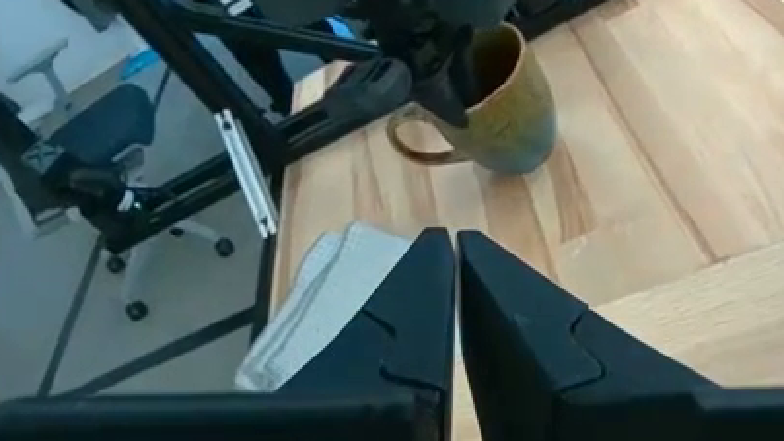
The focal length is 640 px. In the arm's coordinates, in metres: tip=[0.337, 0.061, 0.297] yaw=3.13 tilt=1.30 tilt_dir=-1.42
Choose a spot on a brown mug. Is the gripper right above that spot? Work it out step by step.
Brown mug: at (508, 138)
Going straight down, the gripper lands: below the picture
Offset right in the picture ≈ -0.056 m
Offset up in the picture ≈ 0.343 m
Picture right, in the arm's axes = (cos(yaw), sin(yaw)) = (cos(3.13), sin(3.13)) = (-1.000, 0.012)
Picture up, in the arm's axes = (-sin(yaw), cos(yaw)) = (-0.012, -1.000)
Move = offset right × picture right + offset up × picture up = -0.056 × (-1.000, 0.012) + 0.343 × (-0.012, -1.000) = (0.052, -0.344) m
Target = tip + move = (0.337, 0.061) + (0.052, -0.344) = (0.389, -0.283) m
Length of the move = √(0.052² + (-0.344)²) = 0.348 m
Lined up (within 0.02 m)? 0.348 ≥ 0.02, so no
